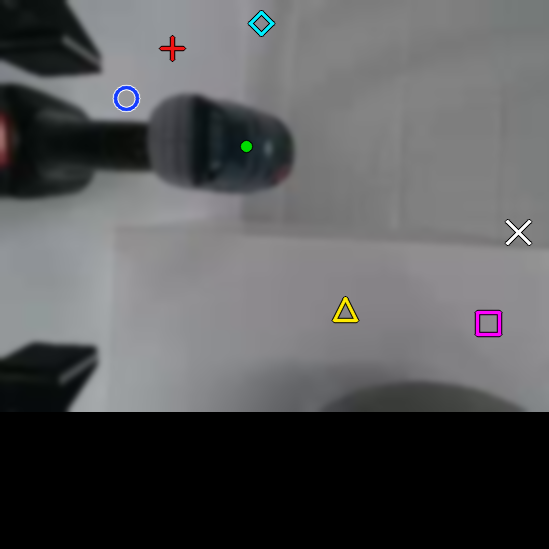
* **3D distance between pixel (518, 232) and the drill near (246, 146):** 0.907 metres.
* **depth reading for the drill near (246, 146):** 0.177 metres.
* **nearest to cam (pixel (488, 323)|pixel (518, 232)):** Pixel (488, 323).
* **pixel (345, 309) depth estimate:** 0.337 metres.
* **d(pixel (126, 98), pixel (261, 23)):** 0.647 metres.
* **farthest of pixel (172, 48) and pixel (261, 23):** Pixel (261, 23).
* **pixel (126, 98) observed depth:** 0.379 metres.
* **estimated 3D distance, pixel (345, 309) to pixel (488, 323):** 0.124 metres.
